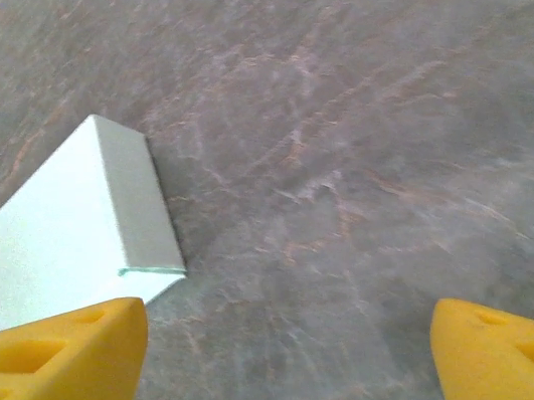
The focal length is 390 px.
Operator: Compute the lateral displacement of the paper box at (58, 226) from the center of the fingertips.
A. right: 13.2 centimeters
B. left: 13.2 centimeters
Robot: B.
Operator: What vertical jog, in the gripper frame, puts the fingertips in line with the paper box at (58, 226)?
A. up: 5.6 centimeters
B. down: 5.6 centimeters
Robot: B.
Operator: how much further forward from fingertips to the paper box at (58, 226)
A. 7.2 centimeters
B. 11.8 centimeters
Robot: B.
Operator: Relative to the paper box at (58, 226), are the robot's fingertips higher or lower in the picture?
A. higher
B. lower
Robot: B.
